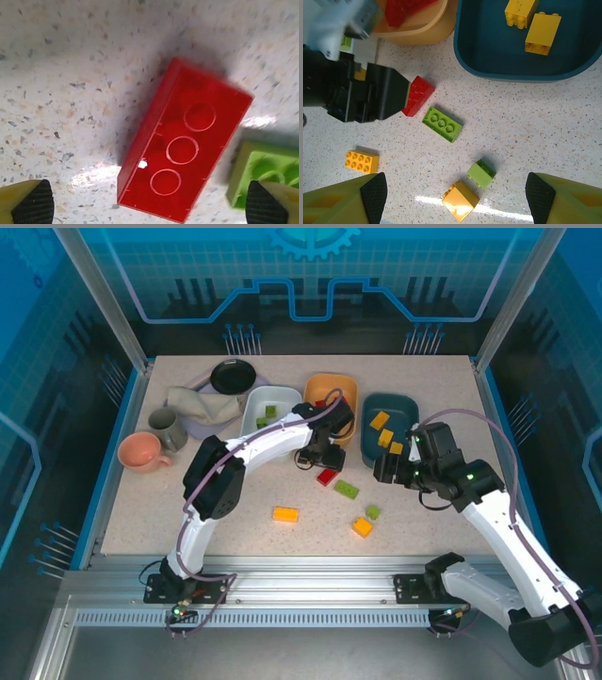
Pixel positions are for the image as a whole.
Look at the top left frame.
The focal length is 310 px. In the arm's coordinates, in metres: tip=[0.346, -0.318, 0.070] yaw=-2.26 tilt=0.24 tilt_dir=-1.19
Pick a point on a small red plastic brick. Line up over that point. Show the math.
Small red plastic brick: pixel (184, 140)
Where the gripper would land: (140, 147)
Offset right in the image ~ 0.018 m
Offset up in the image ~ 0.002 m
Image right, in the arm's axes = (cos(yaw), sin(yaw)) = (cos(-2.26), sin(-2.26)) = (-0.636, -0.772)
Image up, in the arm's axes = (-sin(yaw), cos(yaw)) = (0.772, -0.636)
Move = offset right * image right + offset up * image up = 0.018 * (-0.636, -0.772) + 0.002 * (0.772, -0.636) = (-0.010, -0.015) m
New position = tip + move = (0.346, -0.318) + (-0.010, -0.015) = (0.336, -0.333) m
Distance to move = sqrt((-0.010)**2 + (-0.015)**2) = 0.018 m
Already lined up (within 0.02 m)? 0.018 < 0.02, so yes
